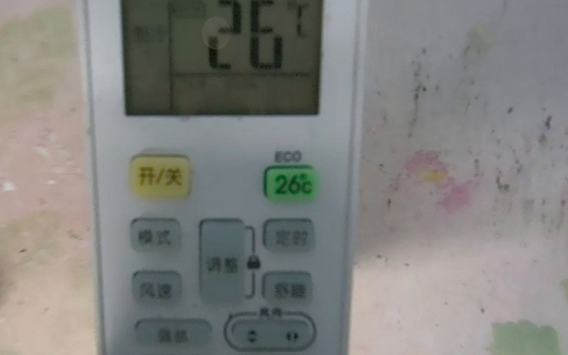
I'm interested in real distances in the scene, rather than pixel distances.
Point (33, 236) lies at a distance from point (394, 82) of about 146 mm.
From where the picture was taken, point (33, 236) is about 125 mm away.
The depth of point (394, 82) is 142 mm.
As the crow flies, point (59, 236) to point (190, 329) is 96 mm.
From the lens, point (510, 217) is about 154 mm away.
